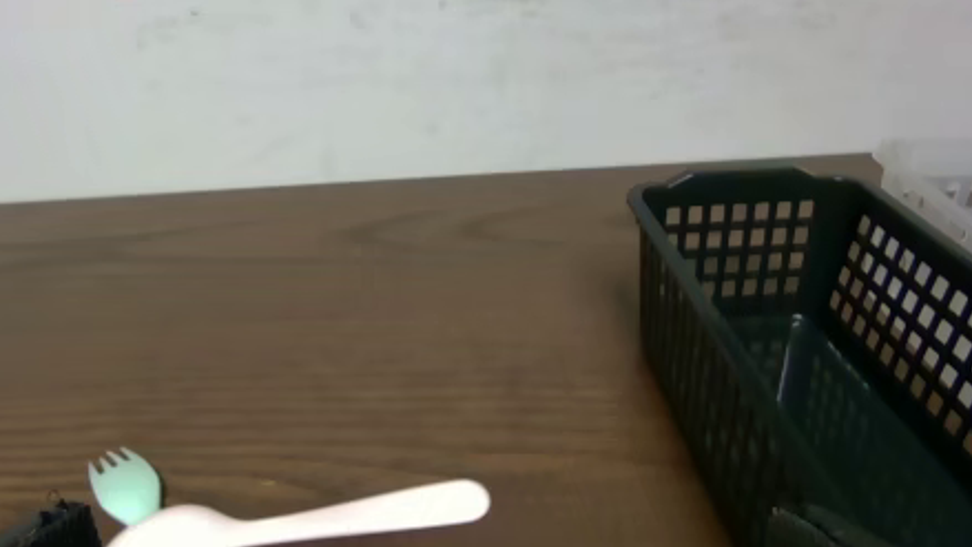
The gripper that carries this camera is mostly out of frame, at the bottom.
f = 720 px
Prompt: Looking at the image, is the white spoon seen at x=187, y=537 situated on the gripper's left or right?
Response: Left, judging by the image.

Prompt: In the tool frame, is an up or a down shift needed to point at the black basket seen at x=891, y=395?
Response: You'd move down.

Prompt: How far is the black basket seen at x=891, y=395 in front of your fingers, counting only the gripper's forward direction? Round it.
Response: About 21 centimetres along the axis.

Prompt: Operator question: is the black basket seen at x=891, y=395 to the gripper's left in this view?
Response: No

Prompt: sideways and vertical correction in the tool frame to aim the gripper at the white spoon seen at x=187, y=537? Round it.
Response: Move the gripper 10 centimetres left and 15 centimetres down.

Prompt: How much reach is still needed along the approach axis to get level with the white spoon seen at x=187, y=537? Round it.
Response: 15 centimetres forward.

